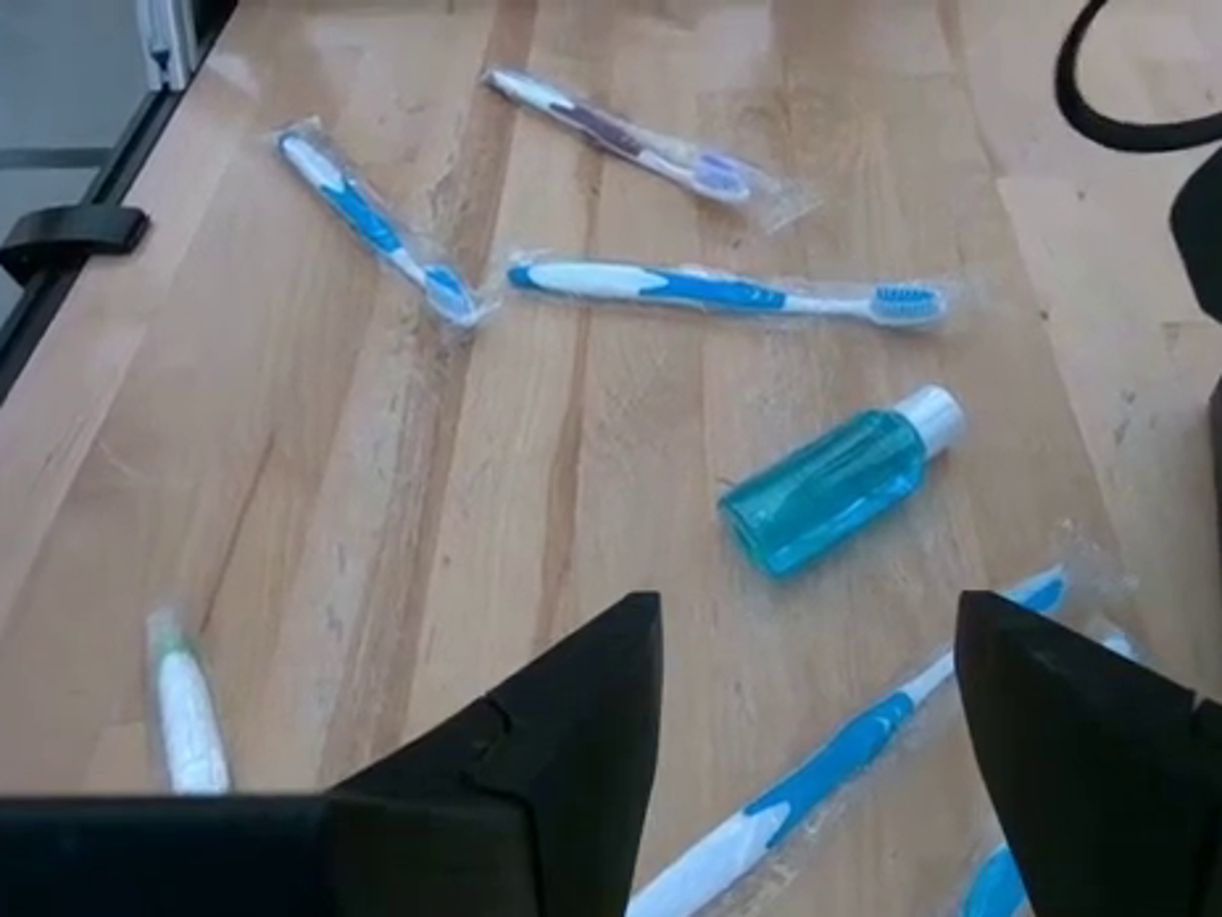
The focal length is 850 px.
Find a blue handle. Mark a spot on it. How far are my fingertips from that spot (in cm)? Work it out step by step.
Where the fingertips would meet: pixel (810, 622), depth: about 10.9 cm
Blue handle: pixel (857, 747), depth: about 24.5 cm
Forward = object depth - fingertip depth = 24.5 - 10.9 = 13.6 cm
Right of the fingertips: about 2.7 cm
Down from the fingertips: about 5.9 cm
Distance = sqrt(forward^2 + right^2 + down^2) = sqrt(13.6^2 + 2.7^2 + 5.9^2) = 15.1 cm
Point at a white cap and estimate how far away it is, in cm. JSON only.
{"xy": [930, 409], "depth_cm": 29.6}
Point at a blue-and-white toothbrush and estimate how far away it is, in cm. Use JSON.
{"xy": [306, 148], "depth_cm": 41.1}
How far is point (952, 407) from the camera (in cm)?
29.7
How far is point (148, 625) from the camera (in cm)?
27.5
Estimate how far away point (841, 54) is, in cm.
46.5
